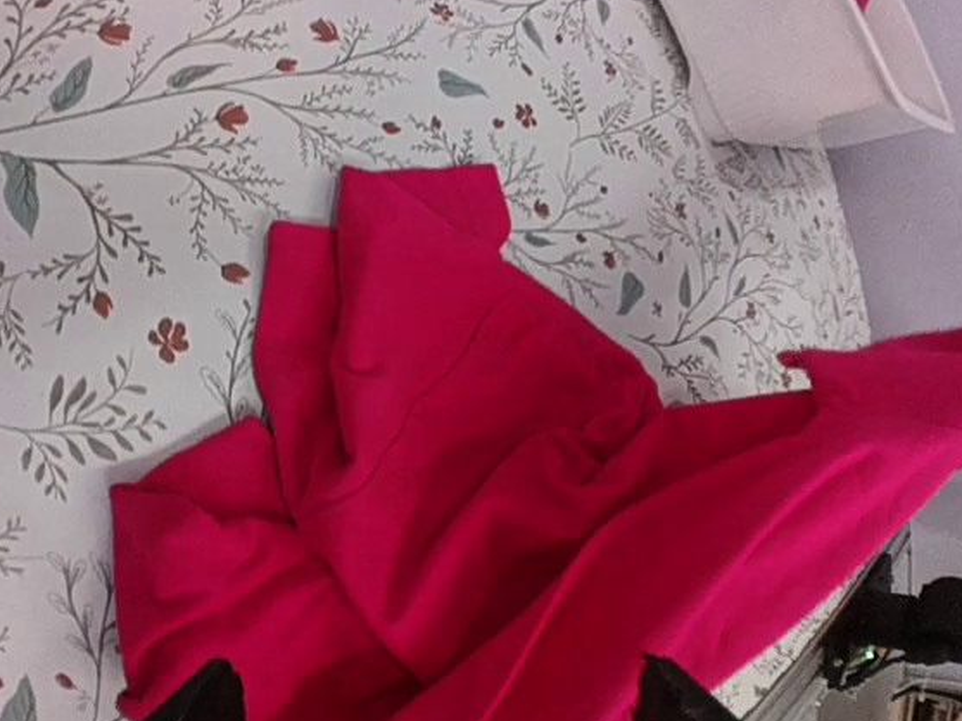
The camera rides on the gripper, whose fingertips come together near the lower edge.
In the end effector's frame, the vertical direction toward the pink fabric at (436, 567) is down.
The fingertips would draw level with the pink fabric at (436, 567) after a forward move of 4 inches.
